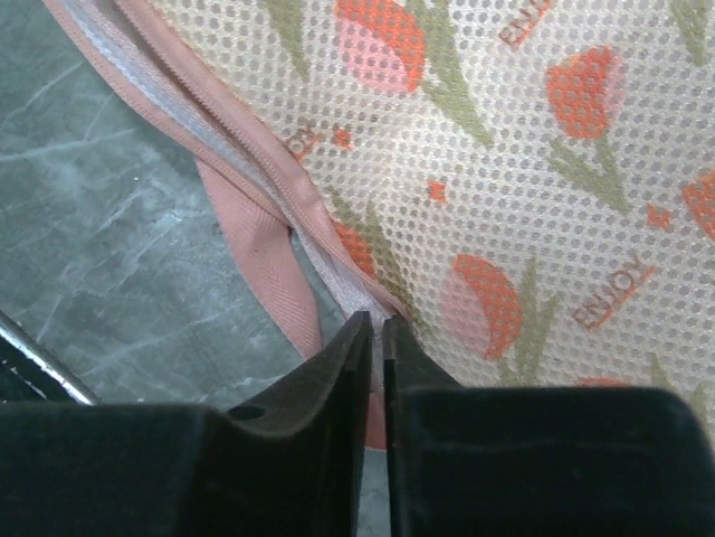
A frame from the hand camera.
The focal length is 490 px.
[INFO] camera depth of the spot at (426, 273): 13.8 cm
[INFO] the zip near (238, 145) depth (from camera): 14.1 cm
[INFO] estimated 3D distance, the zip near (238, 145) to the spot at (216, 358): 7.0 cm
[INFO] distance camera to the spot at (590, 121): 11.8 cm
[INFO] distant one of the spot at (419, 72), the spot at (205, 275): The spot at (205, 275)
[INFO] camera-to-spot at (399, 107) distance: 13.5 cm
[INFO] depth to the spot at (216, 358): 16.5 cm
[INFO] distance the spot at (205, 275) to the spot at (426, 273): 7.3 cm
